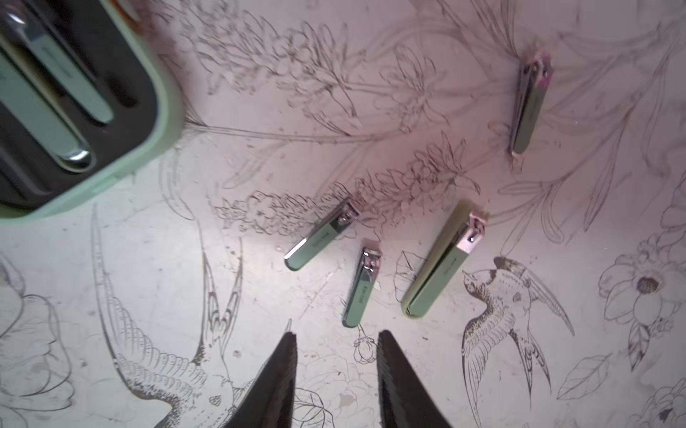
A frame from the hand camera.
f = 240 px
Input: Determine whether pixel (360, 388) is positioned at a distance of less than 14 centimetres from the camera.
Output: No.
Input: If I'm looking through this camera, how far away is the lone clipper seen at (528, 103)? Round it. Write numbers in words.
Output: Fifteen centimetres.
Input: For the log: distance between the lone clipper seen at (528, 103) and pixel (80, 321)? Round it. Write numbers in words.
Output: Thirty centimetres.
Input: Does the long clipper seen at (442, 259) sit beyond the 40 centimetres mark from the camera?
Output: No.
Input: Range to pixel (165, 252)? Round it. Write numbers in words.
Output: Fourteen centimetres.
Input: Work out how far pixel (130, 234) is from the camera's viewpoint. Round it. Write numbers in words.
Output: Fourteen centimetres.
